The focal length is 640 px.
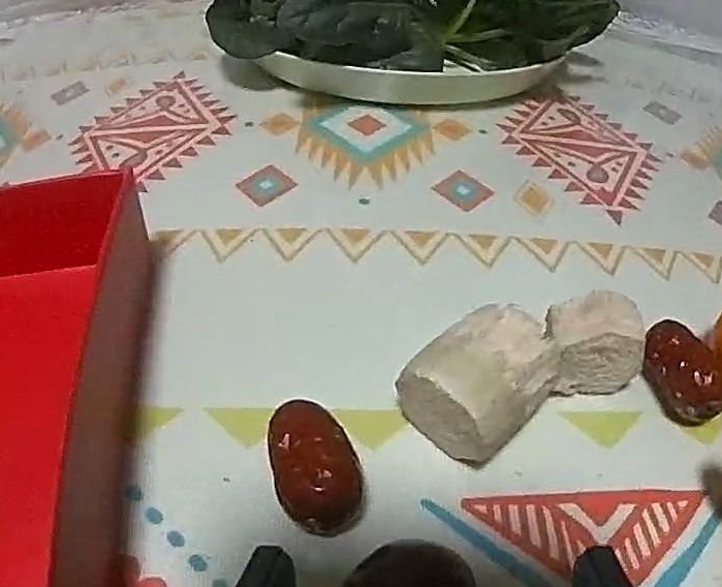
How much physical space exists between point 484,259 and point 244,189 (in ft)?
0.294

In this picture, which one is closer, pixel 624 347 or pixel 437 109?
pixel 624 347

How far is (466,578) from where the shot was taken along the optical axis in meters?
0.110

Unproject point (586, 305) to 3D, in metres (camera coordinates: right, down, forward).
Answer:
(0.056, 0.002, 0.151)

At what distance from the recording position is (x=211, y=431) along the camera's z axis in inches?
6.07

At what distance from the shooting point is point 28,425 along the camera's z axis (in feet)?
0.494

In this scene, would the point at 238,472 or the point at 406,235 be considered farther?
the point at 406,235

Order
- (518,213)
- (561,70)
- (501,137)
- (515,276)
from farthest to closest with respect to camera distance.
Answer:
(561,70)
(501,137)
(518,213)
(515,276)

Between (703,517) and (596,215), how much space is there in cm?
12.2

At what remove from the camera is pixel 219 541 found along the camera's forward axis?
0.438 feet

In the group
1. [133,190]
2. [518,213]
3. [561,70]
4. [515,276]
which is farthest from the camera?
[561,70]

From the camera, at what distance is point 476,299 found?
189 millimetres

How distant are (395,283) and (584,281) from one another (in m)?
0.061

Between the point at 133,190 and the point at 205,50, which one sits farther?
the point at 205,50

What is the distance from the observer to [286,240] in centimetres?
20.6

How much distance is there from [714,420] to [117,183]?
18.4cm

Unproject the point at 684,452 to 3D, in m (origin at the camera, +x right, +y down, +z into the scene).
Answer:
(0.087, 0.041, 0.152)

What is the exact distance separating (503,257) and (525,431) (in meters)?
0.067

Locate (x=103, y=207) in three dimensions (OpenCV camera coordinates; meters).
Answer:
(-0.076, -0.027, 0.177)

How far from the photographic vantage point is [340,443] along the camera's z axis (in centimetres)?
13.6

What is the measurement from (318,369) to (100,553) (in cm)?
7.5

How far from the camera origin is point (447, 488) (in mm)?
144

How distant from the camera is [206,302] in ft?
0.609
